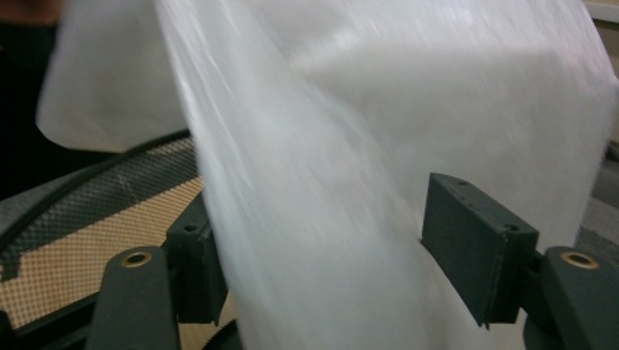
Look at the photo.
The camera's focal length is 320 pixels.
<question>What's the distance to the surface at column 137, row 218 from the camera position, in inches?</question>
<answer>20.7in</answer>
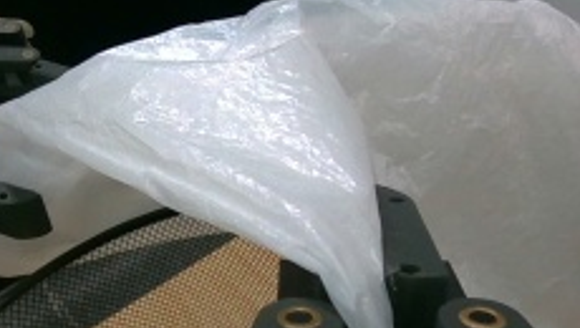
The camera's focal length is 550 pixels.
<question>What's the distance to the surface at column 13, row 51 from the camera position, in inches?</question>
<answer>10.1in</answer>
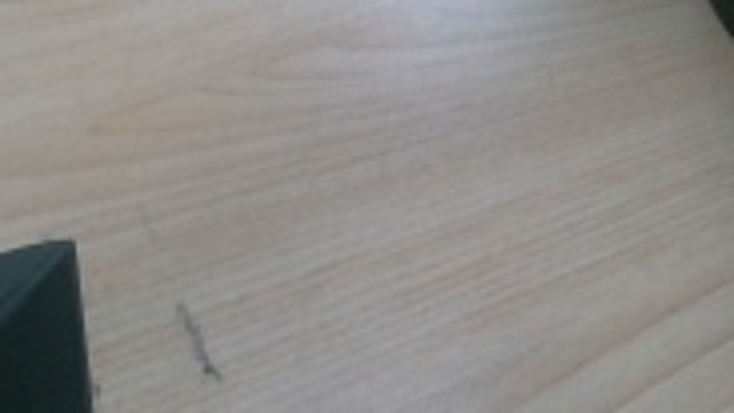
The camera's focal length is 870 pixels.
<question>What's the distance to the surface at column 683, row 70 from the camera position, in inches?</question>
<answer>8.7in</answer>
